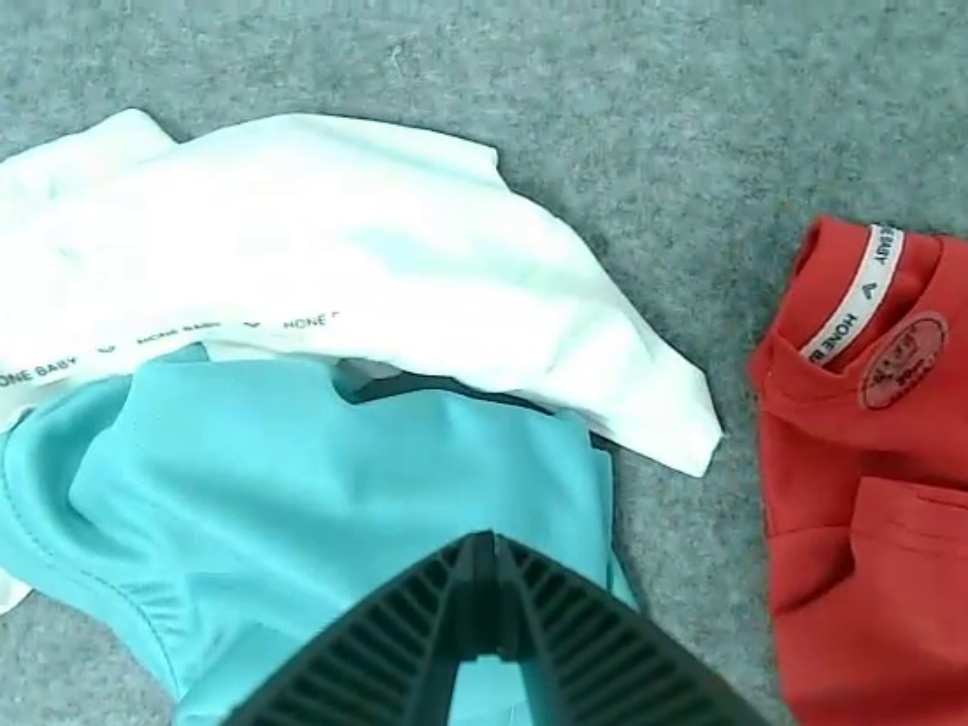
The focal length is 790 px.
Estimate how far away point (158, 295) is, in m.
0.231
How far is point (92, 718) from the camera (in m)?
0.279
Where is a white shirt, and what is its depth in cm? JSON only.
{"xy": [332, 265], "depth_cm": 22.3}
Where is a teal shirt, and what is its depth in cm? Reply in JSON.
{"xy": [318, 509], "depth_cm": 21.6}
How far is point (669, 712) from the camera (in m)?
0.090
